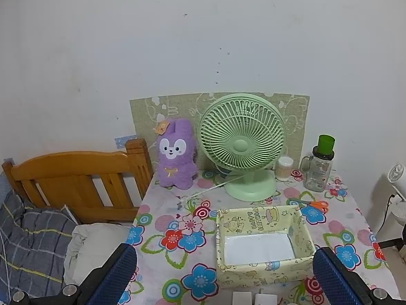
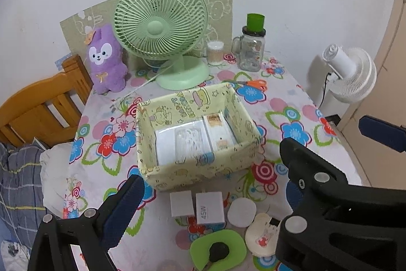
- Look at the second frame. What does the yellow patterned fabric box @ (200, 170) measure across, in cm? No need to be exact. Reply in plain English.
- 20 centimeters, roughly.
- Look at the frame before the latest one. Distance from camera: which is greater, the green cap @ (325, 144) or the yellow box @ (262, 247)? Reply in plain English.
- The green cap lies farther out.
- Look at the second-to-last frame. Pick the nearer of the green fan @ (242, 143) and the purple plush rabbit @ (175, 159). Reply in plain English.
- Should be the green fan.
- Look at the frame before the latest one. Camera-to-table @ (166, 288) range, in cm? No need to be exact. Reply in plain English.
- Looks like 42 centimeters.
